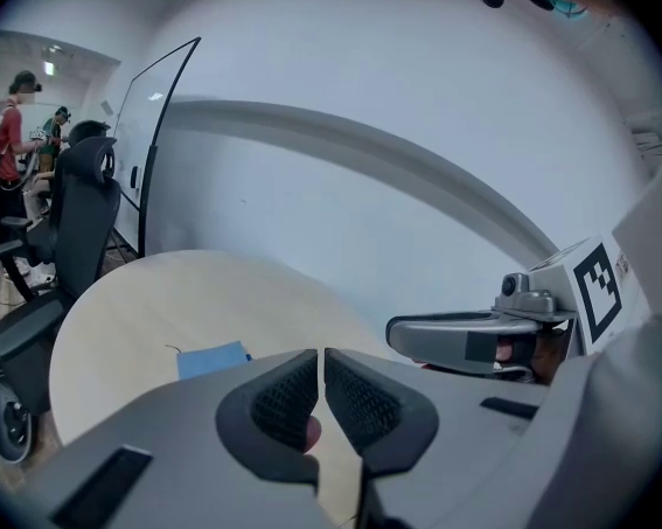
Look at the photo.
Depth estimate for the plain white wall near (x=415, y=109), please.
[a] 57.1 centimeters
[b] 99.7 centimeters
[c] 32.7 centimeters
[a]

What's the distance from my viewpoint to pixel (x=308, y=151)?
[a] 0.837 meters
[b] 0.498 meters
[a]

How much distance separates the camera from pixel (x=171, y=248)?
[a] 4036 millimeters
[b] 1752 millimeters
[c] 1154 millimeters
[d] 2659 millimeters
[c]

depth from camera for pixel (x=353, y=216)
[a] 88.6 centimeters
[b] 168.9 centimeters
[a]

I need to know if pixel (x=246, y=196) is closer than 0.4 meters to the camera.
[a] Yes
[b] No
[b]

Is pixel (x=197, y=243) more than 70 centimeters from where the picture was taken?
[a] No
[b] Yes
[b]

